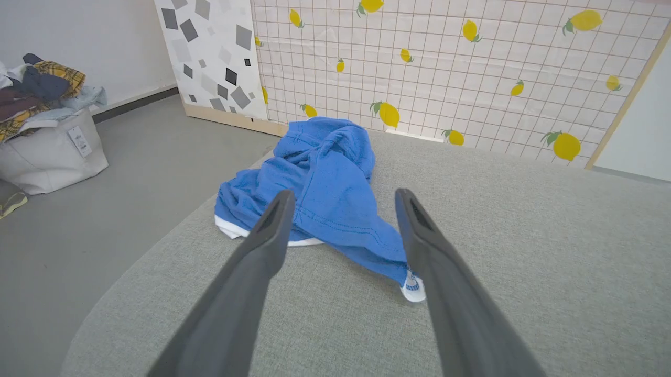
Please report the distance between the lens and the spot at pixel [101, 347]. (Unit: metres) Round it. Answer in a sentence.
From the viewpoint of this photo, the spot at pixel [101, 347] is 0.20 m away.
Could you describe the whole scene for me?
A crumpled blue garment lies on a grey surface, just beyond two dark gripper fingers. Behind it stand panels, one with yellow lemons on a grid and another with grey and black squares. Off to the left, a pale container heaped with clothes sits on the grey floor.
Camera-to-spot at pixel [240, 156] range (metres)? Round it. Answer in a sentence.
The distance between the lens and the spot at pixel [240, 156] is 1.14 m.
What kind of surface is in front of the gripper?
A plain grey tabletop with a rounded edge
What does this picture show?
A robot gripper's two fingers point toward a rumpled blue piece of clothing on a grey surface, with patterned panels behind it.
The garment seen at [325, 184] and the pale laundry basket seen at [50, 152]: which one is nearer to the camera? Answer in a sentence.
Comparing the garment seen at [325, 184] with the pale laundry basket seen at [50, 152], the nearer to the camera is the garment.
